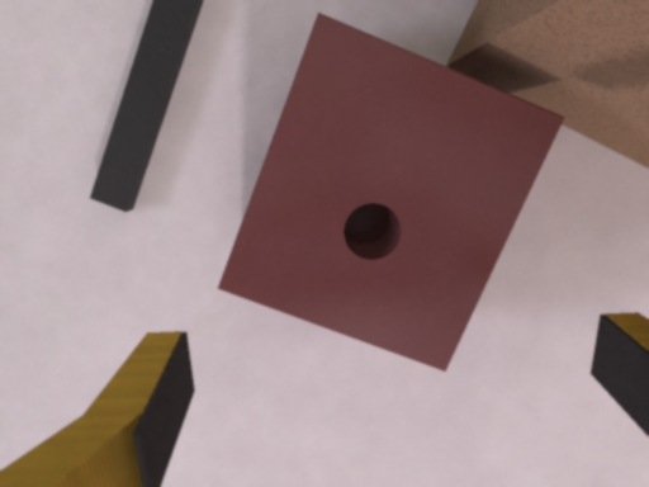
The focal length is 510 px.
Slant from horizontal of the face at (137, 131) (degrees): 0 degrees
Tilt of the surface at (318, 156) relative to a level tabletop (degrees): 0 degrees
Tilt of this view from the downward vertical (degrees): 11 degrees
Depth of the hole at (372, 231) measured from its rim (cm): 2.0 centimetres
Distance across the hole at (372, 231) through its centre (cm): 1.4 centimetres
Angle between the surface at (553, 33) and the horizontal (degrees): 90 degrees
